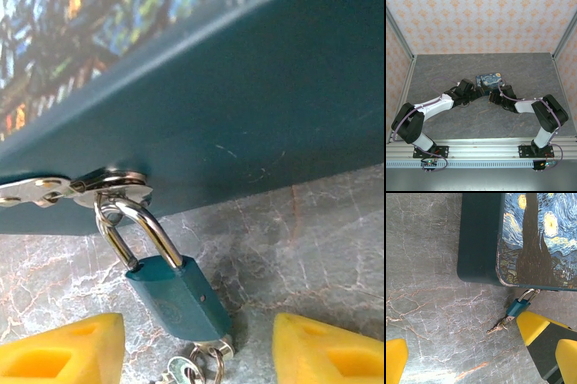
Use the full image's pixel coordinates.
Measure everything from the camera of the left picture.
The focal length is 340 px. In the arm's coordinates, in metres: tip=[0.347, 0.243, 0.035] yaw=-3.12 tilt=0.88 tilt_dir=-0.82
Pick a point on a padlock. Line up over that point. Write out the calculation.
Padlock: at (178, 300)
Where the gripper would land: (202, 328)
Error right in the picture ~ -0.003 m
Error up in the picture ~ 0.008 m
Picture right, in the arm's axes = (cos(yaw), sin(yaw)) = (cos(-3.12), sin(-3.12)) = (-1.000, -0.022)
Picture up, in the arm's axes = (-sin(yaw), cos(yaw)) = (0.022, -1.000)
Move = error right * picture right + error up * picture up = -0.003 * (-1.000, -0.022) + 0.008 * (0.022, -1.000) = (0.003, -0.008) m
New position = tip + move = (0.347, 0.243) + (0.003, -0.008) = (0.350, 0.235) m
Distance to move = sqrt(0.003**2 + (-0.008)**2) = 0.009 m
Lined up to begin with (within 0.02 m)? 0.009 < 0.02, so yes
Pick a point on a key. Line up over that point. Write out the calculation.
Key: at (222, 346)
Where the gripper would land: (202, 328)
Error right in the picture ~ -0.003 m
Error up in the picture ~ -0.009 m
Picture right, in the arm's axes = (cos(yaw), sin(yaw)) = (cos(-3.12), sin(-3.12)) = (-1.000, -0.022)
Picture up, in the arm's axes = (-sin(yaw), cos(yaw)) = (0.022, -1.000)
Move = error right * picture right + error up * picture up = -0.003 * (-1.000, -0.022) + (-0.009) * (0.022, -1.000) = (0.003, 0.009) m
New position = tip + move = (0.347, 0.243) + (0.003, 0.009) = (0.350, 0.252) m
Distance to move = sqrt(0.003**2 + 0.009**2) = 0.009 m
Lined up to begin with (within 0.02 m)? 0.009 < 0.02, so yes
